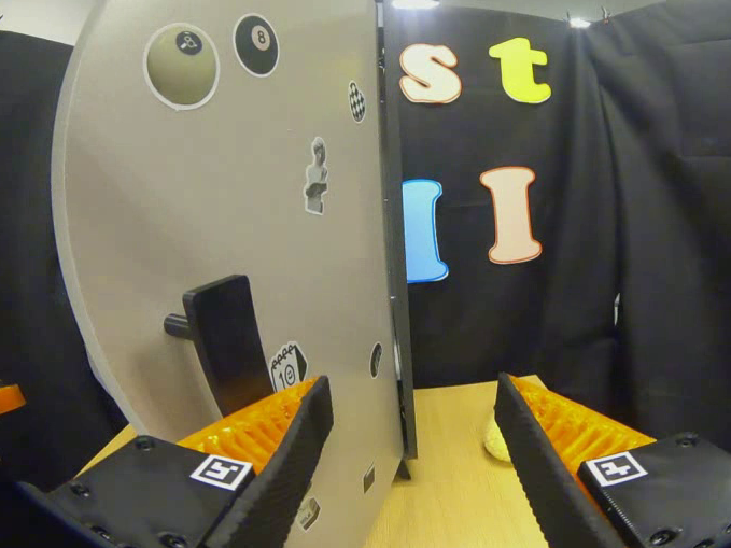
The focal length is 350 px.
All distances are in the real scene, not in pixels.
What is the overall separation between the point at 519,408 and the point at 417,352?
85.3 centimetres

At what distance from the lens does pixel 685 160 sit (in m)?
0.535

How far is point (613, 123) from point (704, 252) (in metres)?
0.509

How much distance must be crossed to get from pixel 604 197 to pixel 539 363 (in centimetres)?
62.4

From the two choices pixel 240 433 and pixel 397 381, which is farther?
pixel 397 381

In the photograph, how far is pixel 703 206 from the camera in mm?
510

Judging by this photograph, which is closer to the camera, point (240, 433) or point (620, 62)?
point (240, 433)

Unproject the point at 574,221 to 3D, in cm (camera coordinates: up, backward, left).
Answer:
(16.5, -86.2, -60.8)

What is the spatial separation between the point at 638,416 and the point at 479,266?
73.1cm

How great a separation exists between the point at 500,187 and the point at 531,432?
900 millimetres

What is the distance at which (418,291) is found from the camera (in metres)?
0.903

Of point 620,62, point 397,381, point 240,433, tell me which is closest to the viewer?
point 240,433

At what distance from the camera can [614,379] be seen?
81.0 cm

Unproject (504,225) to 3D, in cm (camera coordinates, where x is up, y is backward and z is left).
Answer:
(14.9, -89.0, -38.4)

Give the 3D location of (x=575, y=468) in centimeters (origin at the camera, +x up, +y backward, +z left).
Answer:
(-6.7, -7.0, -5.7)

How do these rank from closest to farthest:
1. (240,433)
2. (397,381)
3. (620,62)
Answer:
1. (240,433)
2. (397,381)
3. (620,62)

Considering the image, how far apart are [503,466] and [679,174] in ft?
2.931

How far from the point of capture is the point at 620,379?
779mm

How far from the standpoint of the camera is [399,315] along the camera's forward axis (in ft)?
1.392

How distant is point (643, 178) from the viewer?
0.669m

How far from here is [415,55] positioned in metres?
0.782

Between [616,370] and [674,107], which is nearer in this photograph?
[674,107]

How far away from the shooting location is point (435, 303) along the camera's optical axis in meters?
0.915
